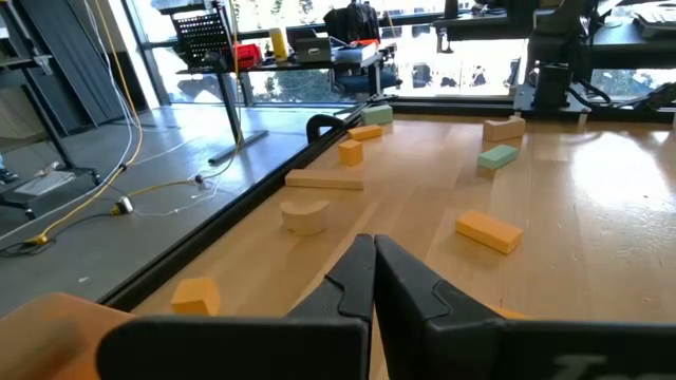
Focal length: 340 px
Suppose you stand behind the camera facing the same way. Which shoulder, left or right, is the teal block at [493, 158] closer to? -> right
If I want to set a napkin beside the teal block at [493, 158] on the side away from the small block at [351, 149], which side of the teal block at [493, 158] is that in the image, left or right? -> right
